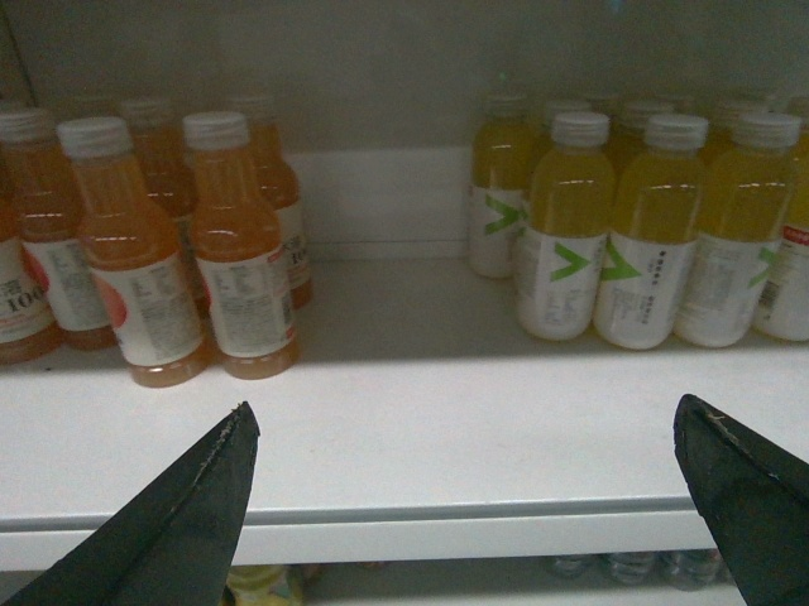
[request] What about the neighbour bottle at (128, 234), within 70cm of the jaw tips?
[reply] yes
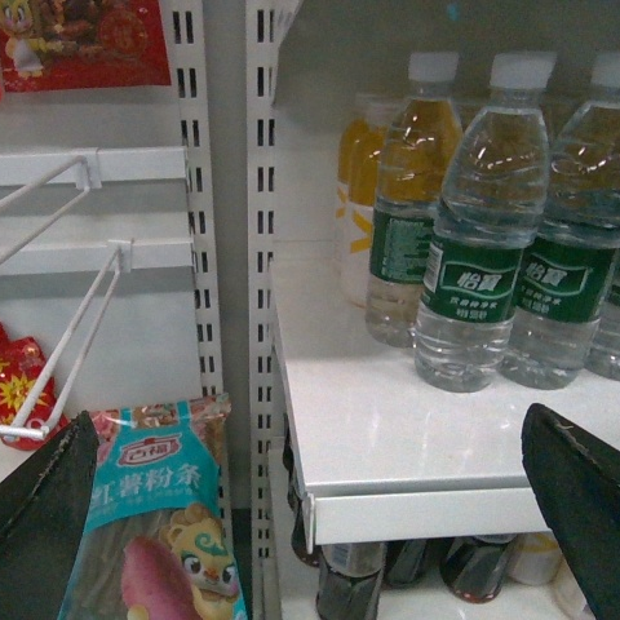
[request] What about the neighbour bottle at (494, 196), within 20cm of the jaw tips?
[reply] no
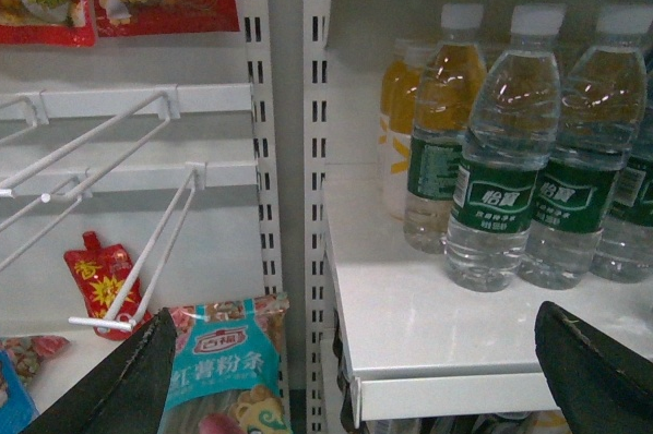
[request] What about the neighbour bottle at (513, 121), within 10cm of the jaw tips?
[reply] no
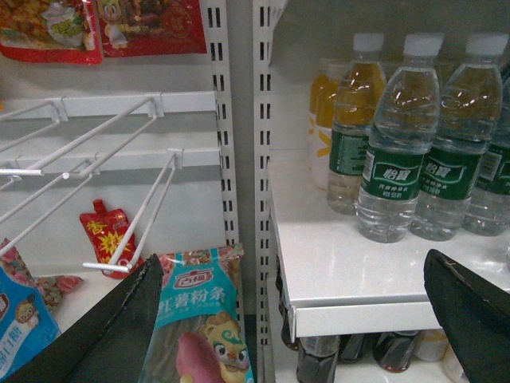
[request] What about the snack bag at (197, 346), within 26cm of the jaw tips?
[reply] no
